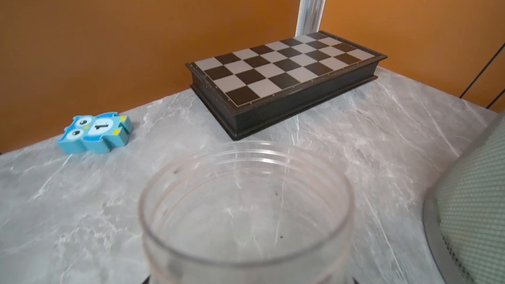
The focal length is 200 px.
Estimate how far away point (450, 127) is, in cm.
28.4
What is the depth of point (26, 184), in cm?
20.9
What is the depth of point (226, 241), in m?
0.180
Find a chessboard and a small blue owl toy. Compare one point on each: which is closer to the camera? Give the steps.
Chessboard: at (255, 86), depth ≈ 27.6 cm
Small blue owl toy: at (93, 133), depth ≈ 23.6 cm
Compare the depths: 23.6 < 27.6
Closer to the camera: small blue owl toy
